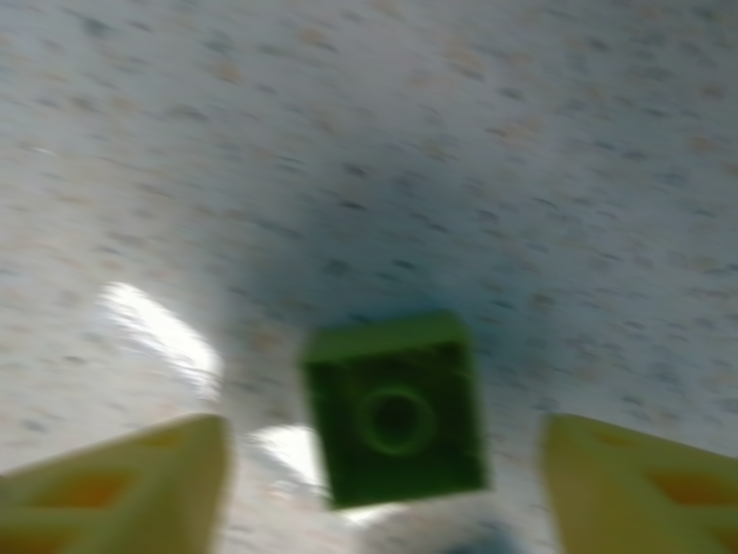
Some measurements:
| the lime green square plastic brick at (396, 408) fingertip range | 9 millimeters |
